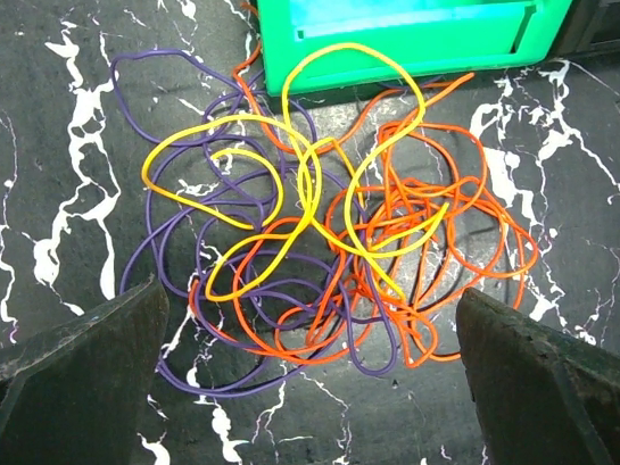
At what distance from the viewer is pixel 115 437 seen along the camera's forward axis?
0.114 m

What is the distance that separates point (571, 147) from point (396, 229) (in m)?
0.101

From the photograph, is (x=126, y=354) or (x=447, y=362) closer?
(x=126, y=354)

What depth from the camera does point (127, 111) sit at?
22.1cm

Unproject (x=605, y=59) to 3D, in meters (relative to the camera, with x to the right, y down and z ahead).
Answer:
(0.149, -0.087, 0.243)

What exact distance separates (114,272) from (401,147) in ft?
0.480

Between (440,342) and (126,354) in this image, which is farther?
(440,342)

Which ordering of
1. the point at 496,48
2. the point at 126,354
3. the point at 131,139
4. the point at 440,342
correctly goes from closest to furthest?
the point at 126,354 < the point at 496,48 < the point at 131,139 < the point at 440,342

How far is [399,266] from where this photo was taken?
24.1 centimetres

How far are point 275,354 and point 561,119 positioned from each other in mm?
181

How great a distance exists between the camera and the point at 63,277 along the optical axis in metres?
0.224

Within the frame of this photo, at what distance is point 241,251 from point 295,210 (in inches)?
1.24

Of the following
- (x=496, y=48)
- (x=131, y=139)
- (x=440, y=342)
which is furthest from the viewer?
(x=440, y=342)

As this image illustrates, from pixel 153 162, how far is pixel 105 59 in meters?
0.049

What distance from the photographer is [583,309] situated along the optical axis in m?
0.254

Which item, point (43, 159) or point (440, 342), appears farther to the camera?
point (440, 342)

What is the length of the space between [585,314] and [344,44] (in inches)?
7.35

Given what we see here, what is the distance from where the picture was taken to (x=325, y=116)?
0.230m

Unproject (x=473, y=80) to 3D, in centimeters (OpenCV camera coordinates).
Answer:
(7.9, -7.4, 23.7)

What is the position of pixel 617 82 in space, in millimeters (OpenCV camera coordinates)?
(155, -76, 245)

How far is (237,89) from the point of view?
0.740 ft

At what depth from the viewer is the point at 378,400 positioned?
0.246 meters

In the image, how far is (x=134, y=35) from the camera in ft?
0.718
